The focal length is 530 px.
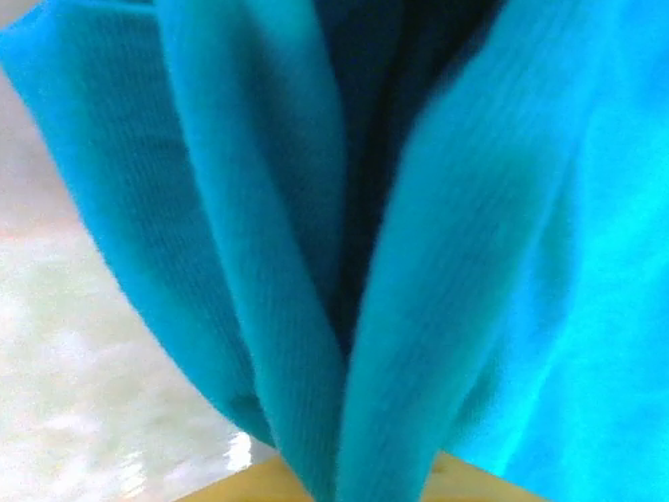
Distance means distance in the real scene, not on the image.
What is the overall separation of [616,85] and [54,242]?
0.16 meters

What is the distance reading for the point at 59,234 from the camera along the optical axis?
13.7 cm

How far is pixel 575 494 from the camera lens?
17.3 cm

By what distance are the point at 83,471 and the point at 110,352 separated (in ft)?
0.12

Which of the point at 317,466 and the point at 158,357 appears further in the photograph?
the point at 158,357

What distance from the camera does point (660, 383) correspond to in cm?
17.3

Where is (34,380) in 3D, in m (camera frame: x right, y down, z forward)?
(-0.081, 0.035, 0.144)

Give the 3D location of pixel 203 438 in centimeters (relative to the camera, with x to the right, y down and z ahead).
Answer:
(-3.9, 5.5, 15.4)

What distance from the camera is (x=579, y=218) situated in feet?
0.49

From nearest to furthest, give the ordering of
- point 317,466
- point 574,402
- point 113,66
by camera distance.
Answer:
point 317,466 → point 113,66 → point 574,402

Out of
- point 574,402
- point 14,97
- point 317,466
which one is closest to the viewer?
point 317,466

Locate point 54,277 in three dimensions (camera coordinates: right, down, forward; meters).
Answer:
(-0.073, 0.007, 0.139)

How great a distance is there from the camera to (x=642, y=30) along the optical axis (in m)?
0.14

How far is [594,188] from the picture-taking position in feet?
0.49

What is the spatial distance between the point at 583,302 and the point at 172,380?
12.5cm

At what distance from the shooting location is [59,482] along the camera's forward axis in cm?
15.1

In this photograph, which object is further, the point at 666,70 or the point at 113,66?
the point at 666,70

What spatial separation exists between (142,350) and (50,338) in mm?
24

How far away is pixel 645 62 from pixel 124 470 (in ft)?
0.62

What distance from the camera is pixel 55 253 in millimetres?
138

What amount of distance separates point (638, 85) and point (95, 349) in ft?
0.55

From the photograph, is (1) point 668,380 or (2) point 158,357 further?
(1) point 668,380

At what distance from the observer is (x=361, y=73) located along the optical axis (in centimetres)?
13.1
